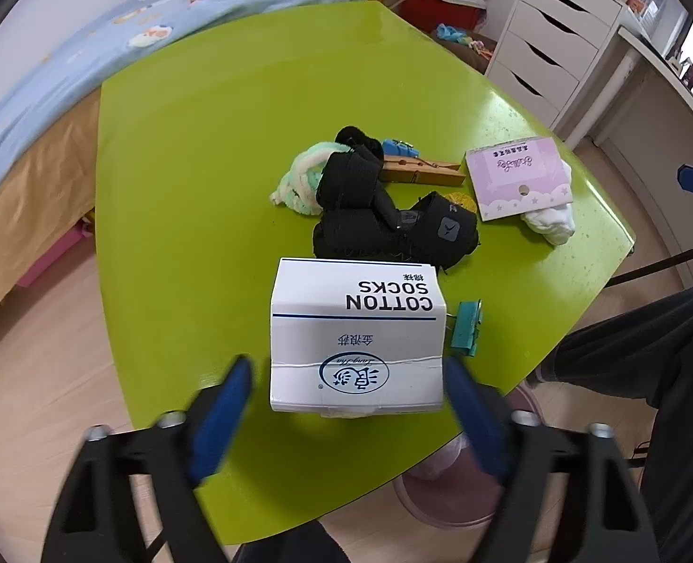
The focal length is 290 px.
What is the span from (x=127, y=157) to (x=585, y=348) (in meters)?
0.577

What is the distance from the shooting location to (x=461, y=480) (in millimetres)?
369

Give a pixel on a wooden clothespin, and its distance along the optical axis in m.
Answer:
(420, 172), 0.167 m

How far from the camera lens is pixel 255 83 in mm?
219

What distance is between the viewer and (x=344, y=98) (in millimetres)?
212

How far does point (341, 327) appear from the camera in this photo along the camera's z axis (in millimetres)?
100

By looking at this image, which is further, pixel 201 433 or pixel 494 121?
pixel 494 121

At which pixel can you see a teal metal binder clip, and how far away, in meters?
(464, 328), 0.136 meters

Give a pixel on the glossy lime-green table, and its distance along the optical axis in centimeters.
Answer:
(194, 201), 16.7 centimeters

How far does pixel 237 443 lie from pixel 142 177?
20.0cm

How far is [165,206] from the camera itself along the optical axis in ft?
0.543

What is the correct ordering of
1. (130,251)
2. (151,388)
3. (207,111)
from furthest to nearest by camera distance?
(207,111)
(130,251)
(151,388)

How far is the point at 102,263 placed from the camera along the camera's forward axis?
0.493 feet

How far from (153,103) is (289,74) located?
151 millimetres

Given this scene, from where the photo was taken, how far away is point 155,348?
0.433 feet

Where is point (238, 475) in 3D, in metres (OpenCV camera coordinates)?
(-0.053, 0.094, 0.111)

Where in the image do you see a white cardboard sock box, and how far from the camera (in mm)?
[355,334], 101 mm

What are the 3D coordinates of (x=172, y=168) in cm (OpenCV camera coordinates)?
(-13.1, -8.5, 17.8)

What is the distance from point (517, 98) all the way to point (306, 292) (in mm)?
1139

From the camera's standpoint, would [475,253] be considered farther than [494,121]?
No

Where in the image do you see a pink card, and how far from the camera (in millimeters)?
(518,177), 148 millimeters

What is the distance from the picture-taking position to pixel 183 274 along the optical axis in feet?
0.486
